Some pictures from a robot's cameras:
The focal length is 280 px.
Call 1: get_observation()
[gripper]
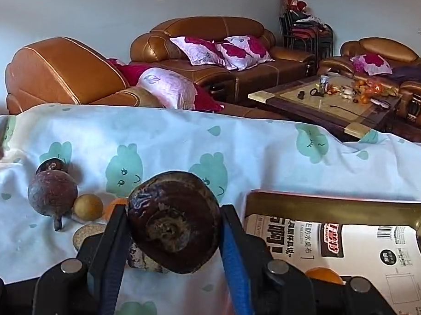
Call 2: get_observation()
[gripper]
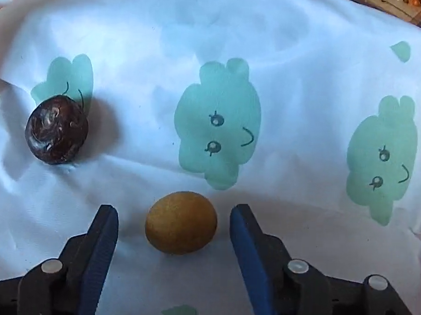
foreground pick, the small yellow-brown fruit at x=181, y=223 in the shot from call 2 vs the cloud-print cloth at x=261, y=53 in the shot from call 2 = The small yellow-brown fruit.
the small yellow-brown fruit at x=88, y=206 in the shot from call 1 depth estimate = 26 centimeters.
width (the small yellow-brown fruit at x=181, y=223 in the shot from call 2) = 3 centimeters.
